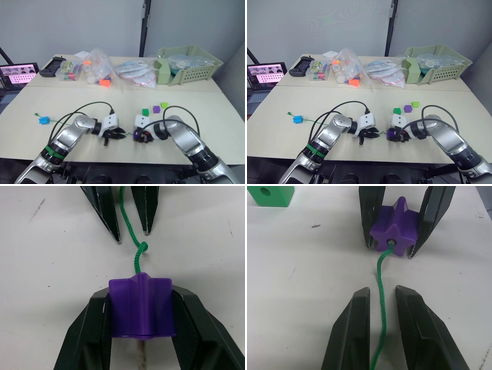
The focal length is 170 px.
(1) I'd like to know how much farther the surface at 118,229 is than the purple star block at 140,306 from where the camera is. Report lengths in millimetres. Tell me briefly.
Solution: Approximately 32 mm.
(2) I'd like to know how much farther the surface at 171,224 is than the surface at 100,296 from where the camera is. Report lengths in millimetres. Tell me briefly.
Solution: Approximately 33 mm.
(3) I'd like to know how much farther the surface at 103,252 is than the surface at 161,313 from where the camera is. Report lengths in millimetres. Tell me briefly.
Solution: Approximately 30 mm.
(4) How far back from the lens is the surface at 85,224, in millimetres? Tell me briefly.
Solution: Roughly 113 mm.
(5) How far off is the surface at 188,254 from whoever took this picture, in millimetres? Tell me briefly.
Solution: 106 mm or so.
